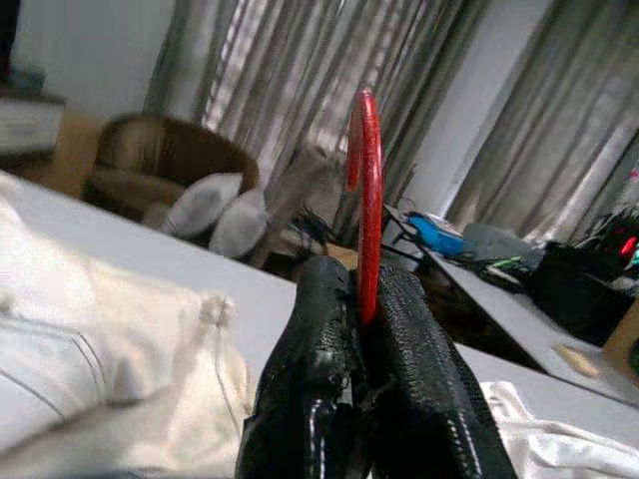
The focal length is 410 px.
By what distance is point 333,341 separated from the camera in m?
0.062

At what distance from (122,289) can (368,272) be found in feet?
1.001

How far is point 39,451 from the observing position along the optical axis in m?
0.263

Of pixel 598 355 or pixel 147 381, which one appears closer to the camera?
pixel 147 381

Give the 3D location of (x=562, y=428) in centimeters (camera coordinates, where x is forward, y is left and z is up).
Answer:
(41.2, -25.3, -19.8)

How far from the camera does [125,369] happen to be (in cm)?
28.0

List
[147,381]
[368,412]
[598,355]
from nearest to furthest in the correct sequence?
[368,412], [147,381], [598,355]

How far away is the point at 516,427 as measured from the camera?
1.386ft

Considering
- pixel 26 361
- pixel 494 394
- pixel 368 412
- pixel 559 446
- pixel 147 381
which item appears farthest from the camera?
pixel 494 394

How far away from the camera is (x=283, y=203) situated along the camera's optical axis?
1295mm

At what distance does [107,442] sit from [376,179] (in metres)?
0.315

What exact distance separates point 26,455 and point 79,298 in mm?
101

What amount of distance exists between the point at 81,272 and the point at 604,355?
3.841ft

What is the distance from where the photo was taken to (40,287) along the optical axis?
260mm

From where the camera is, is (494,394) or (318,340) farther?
(494,394)

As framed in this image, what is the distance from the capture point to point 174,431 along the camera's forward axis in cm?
32.1

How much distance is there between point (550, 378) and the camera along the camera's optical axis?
0.781 metres

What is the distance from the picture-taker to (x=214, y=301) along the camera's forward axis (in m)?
0.429

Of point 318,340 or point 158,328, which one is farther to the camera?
point 158,328

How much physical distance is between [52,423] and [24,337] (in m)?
0.055

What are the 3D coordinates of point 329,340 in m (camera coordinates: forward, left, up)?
(0.062, -0.002, -0.016)

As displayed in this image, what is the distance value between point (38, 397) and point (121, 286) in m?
0.110

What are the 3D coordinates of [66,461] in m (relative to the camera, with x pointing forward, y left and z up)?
(0.267, 0.167, -0.149)
